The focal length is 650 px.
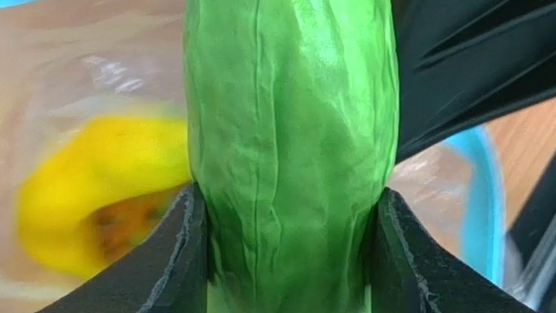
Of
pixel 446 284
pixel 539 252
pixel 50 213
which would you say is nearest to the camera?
pixel 446 284

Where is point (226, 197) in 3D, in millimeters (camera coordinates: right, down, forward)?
(-10, 8, 125)

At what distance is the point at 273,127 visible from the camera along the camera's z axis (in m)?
0.113

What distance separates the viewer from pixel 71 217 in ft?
1.120

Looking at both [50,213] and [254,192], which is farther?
[50,213]

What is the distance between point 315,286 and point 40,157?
0.275m

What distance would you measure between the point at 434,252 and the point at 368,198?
25 mm

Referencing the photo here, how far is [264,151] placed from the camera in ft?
0.381

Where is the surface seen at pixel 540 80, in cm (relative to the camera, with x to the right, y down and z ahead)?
(6.9, -2.0, 16.5)

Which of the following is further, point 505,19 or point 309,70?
point 505,19

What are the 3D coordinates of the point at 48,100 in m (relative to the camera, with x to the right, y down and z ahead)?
(-0.135, -0.033, 0.380)

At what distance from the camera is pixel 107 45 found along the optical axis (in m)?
0.393

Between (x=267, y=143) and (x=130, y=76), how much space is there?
0.297 meters

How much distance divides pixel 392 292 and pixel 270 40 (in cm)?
4.5

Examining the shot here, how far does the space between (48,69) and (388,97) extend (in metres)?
0.308

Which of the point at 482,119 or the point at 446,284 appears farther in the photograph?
the point at 482,119

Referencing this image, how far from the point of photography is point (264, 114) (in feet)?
0.368

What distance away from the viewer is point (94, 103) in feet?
1.265

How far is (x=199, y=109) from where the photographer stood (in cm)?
12.2

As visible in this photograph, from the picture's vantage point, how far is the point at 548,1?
151 millimetres

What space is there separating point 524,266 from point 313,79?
1.381 ft

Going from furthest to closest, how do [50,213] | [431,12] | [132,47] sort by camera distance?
[132,47] → [50,213] → [431,12]

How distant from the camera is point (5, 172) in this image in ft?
1.210
